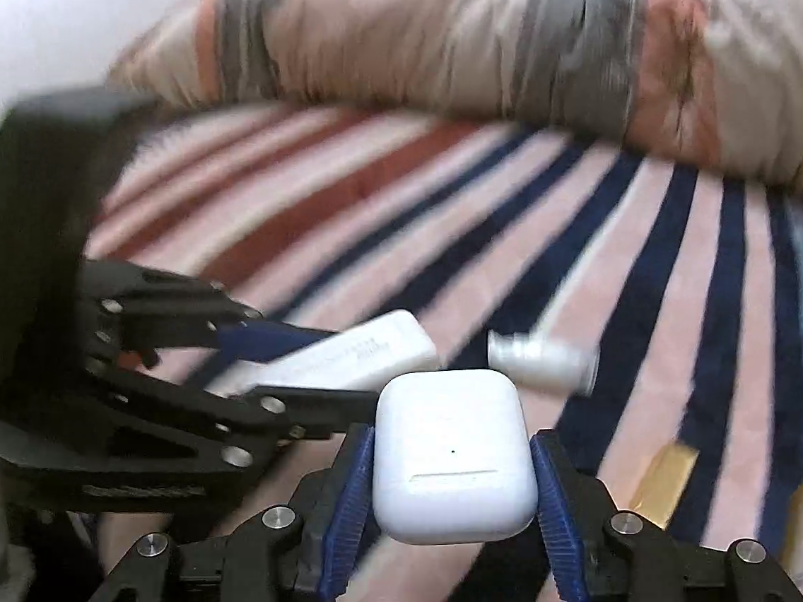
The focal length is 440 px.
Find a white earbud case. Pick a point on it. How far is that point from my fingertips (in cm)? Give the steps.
Where the fingertips would meet: at (450, 448), depth ≈ 12.9 cm
White earbud case: at (453, 461), depth ≈ 10.2 cm
Forward = object depth - fingertip depth = 10.2 - 12.9 = -2.7 cm
Right of the fingertips ≈ 0.0 cm
Down from the fingertips ≈ -0.4 cm
Distance = √(forward² + right² + down²) = √((-2.7)² + 0.0² + (-0.4)²) = 2.7 cm
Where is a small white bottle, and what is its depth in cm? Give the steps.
Location: (543, 362)
Edge pixels: (487, 350), (595, 374)
Size in pixels = √((595 - 487)² + (374 - 350)²) = 111 px
Actual size ≈ 6.1 cm
Distance from the camera = focal length · actual size / size in pixels = 440 · 6.1 / 111 = 24.2 cm
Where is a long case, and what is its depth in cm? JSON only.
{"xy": [349, 362], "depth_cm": 16.9}
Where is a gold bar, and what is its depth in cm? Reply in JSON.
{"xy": [664, 475], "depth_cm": 17.9}
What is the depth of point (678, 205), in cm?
39.5
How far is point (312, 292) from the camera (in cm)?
29.7
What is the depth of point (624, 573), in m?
0.07
